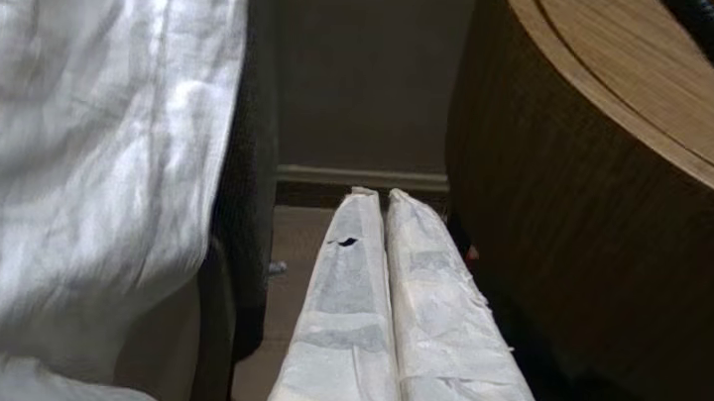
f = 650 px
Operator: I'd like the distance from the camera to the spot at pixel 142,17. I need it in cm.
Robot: 28.9
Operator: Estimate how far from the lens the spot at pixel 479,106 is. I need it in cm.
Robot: 38.6
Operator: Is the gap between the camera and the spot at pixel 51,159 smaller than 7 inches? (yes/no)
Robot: no
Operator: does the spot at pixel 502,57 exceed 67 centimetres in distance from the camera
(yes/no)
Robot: no
